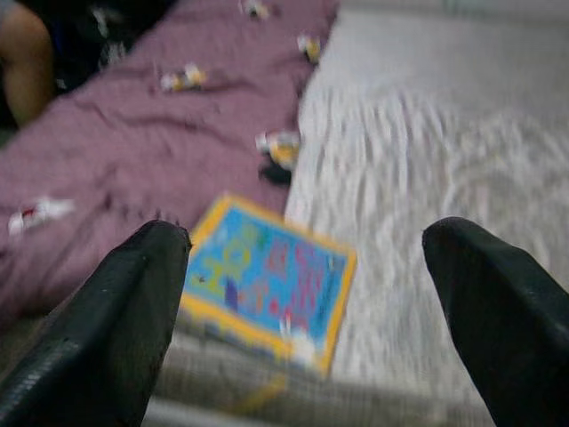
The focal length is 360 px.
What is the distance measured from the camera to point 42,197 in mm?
464

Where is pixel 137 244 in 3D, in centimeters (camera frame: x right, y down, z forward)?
(-3.1, 0.7, 7.8)

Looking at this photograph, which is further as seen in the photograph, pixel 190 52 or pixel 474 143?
pixel 190 52

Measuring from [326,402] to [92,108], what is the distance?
633 millimetres

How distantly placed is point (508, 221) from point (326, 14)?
2.865ft

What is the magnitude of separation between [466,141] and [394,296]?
38.6 centimetres

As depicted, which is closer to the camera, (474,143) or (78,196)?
(78,196)

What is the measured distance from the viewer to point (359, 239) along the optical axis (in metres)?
0.475

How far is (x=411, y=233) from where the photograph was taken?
0.484 meters

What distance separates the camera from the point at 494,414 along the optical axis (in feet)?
0.240

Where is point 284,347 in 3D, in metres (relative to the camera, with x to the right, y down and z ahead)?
(0.000, 0.130, 0.346)

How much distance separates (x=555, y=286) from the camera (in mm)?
64

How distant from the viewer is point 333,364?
35.0 cm

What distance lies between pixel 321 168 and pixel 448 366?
33.4 centimetres

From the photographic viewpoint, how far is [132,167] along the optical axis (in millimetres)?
535

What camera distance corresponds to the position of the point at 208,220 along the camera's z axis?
433mm
